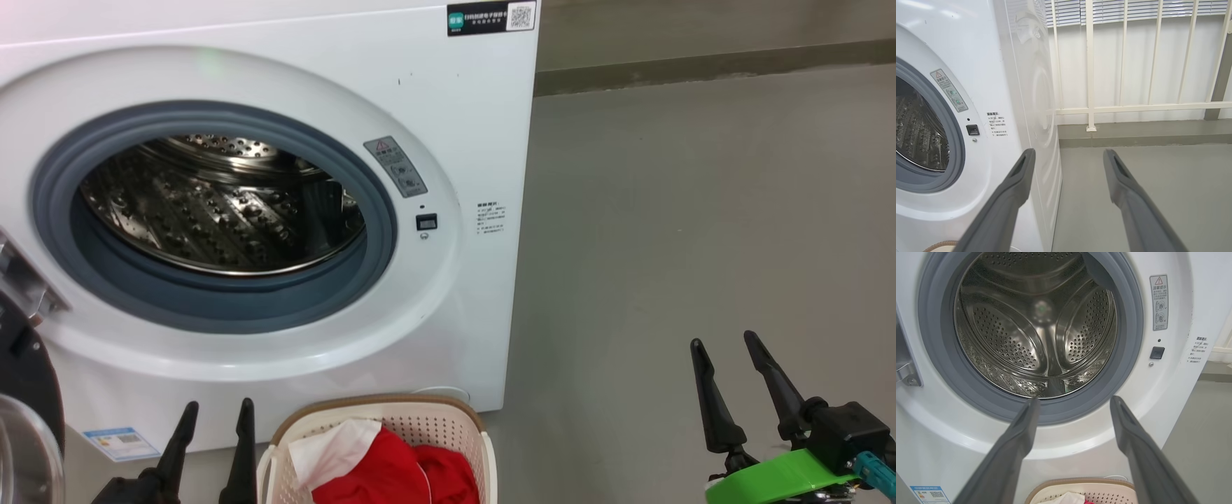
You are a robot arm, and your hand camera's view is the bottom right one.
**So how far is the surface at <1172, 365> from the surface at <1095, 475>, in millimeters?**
roughly 317 mm

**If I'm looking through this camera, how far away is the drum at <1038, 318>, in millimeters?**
roughly 561 mm

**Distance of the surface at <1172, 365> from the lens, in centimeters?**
roughly 30.6 cm

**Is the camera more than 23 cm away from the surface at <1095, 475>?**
yes

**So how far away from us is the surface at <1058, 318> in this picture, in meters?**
roughly 0.557 m

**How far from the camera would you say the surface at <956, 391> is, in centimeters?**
roughly 29.9 cm

